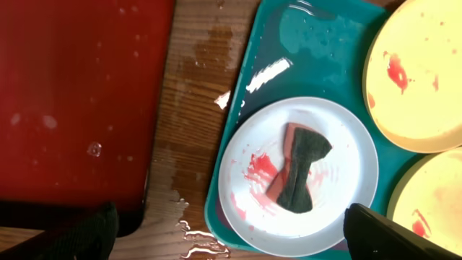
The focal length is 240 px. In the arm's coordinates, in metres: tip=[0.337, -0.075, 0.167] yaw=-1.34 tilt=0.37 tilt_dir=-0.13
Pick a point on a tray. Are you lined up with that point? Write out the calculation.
Tray: at (304, 61)
Spot straight below the gripper: (209, 142)
Offset right in the image ≈ 0.105 m
Offset up in the image ≈ 0.092 m
Image right, in the arm's axes = (cos(yaw), sin(yaw)) = (cos(-1.34), sin(-1.34)) = (0.229, -0.973)
Image up, in the arm's axes = (-sin(yaw), cos(yaw)) = (0.973, 0.229)
Move = offset right * image right + offset up * image up = 0.105 * (0.229, -0.973) + 0.092 * (0.973, 0.229) = (0.114, -0.081) m
New position = tip + move = (0.337, -0.075) + (0.114, -0.081) = (0.451, -0.156) m
Length of the move = sqrt(0.114^2 + (-0.081)^2) = 0.140 m
Lined up (within 0.02 m)? 0.140 >= 0.02, so no
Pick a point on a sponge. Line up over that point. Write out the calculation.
Sponge: at (307, 145)
Spot straight below the gripper: (209, 142)
Offset right in the image ≈ 0.106 m
Offset up in the image ≈ 0.000 m
Image right, in the arm's axes = (cos(yaw), sin(yaw)) = (cos(-1.34), sin(-1.34)) = (0.229, -0.973)
Image up, in the arm's axes = (-sin(yaw), cos(yaw)) = (0.973, 0.229)
Move = offset right * image right + offset up * image up = 0.106 * (0.229, -0.973) + 0.000 * (0.973, 0.229) = (0.024, -0.103) m
New position = tip + move = (0.337, -0.075) + (0.024, -0.103) = (0.361, -0.178) m
Length of the move = sqrt(0.024^2 + (-0.103)^2) = 0.106 m
Lined up before moving (within 0.02 m)? 0.106 >= 0.02, so no
